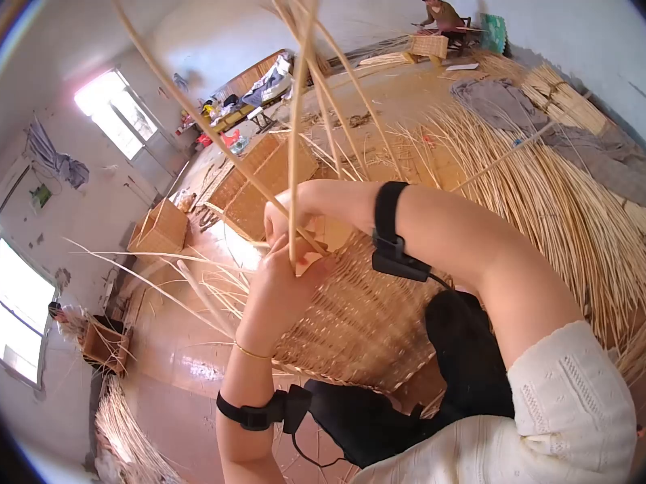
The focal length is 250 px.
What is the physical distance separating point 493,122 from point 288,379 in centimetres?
208.5

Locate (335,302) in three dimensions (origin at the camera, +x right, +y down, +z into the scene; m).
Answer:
(0.018, 0.086, 0.346)

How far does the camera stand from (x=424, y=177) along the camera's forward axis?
1.344 meters

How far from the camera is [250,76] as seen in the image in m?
4.741

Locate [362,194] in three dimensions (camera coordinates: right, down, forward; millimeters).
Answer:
(37, -45, 231)

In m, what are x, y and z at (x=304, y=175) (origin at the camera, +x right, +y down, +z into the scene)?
(-0.143, -0.508, 1.847)

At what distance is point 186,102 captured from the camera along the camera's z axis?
4.741 meters

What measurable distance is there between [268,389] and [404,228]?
0.758 ft

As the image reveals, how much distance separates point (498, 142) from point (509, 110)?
41.7cm

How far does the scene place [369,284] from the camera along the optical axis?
0.368 m

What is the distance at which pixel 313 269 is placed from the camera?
0.276m

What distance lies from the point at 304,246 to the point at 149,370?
2.376m

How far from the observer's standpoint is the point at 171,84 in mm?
4225

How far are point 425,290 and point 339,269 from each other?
266mm

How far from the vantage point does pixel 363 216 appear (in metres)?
0.234

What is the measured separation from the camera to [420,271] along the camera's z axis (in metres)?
0.256

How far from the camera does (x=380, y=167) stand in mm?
1504
